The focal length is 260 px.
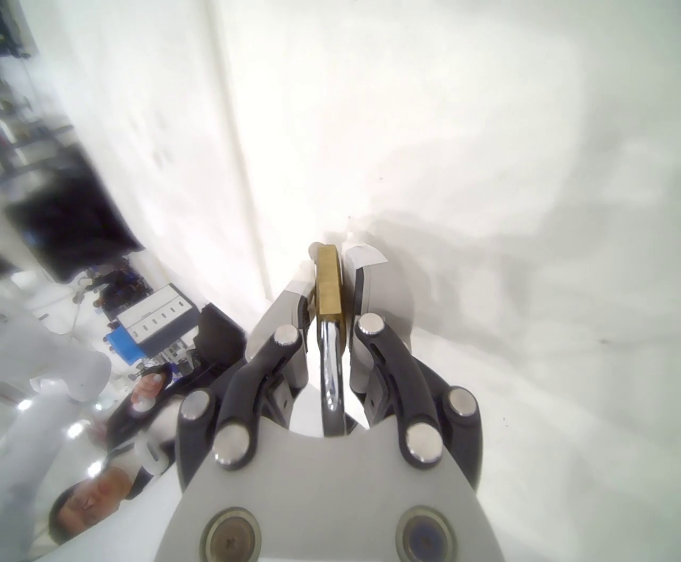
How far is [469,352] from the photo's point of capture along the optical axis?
11.8 cm

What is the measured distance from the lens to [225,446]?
53mm

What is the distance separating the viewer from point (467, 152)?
0.243 feet

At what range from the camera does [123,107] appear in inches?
7.66

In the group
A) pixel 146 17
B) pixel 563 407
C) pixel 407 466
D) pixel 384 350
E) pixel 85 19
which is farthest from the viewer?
pixel 85 19

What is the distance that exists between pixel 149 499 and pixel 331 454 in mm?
444

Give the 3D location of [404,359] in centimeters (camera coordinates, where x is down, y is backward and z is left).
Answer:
(2.6, -7.5, -2.0)

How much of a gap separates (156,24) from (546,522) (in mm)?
386

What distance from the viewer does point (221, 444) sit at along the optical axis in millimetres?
54

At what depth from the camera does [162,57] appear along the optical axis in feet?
0.434

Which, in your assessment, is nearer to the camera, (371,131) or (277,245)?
(371,131)

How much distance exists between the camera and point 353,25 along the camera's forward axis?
7.2 centimetres

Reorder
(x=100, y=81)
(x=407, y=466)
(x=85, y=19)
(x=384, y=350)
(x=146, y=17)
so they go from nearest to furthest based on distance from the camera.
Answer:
(x=407, y=466)
(x=384, y=350)
(x=146, y=17)
(x=85, y=19)
(x=100, y=81)

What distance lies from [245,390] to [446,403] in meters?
0.055

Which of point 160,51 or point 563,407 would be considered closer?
point 563,407

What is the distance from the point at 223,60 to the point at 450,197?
11.5 centimetres

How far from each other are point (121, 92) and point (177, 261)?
0.233 m

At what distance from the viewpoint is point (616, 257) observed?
0.211 feet

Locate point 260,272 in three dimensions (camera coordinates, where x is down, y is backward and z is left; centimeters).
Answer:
(0.0, -20.9, 6.2)

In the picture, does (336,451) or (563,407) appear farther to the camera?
(563,407)

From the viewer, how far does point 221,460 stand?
0.169 ft

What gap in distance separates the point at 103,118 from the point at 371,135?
308 mm

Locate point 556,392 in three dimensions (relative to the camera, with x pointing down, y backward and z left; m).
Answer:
(0.049, -0.099, -0.090)
